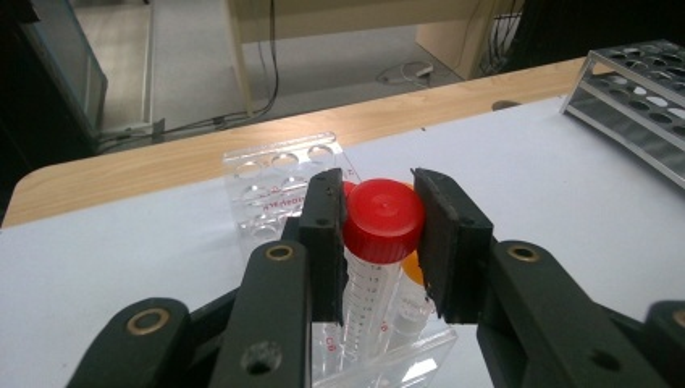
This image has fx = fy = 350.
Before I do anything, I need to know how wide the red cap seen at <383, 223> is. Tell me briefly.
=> The red cap seen at <383, 223>: about 2.0 cm.
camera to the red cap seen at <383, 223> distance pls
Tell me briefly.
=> Estimated at 9.5 cm.
